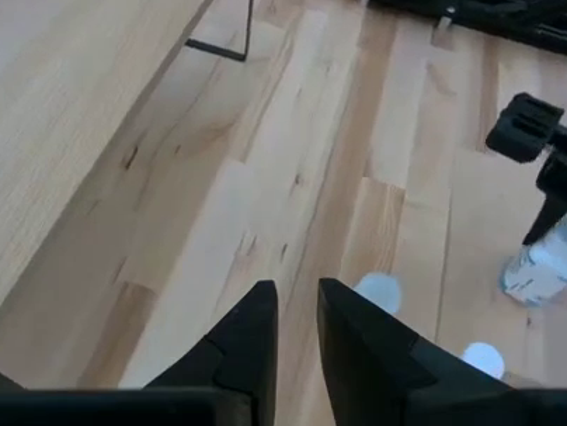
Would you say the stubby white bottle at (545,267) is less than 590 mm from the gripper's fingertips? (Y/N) Y
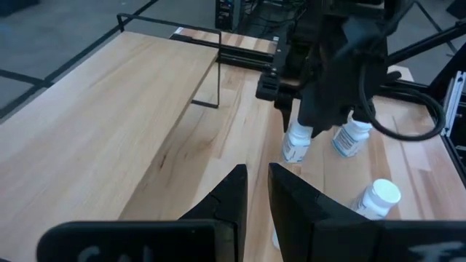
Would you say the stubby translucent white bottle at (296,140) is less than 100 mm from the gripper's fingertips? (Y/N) N
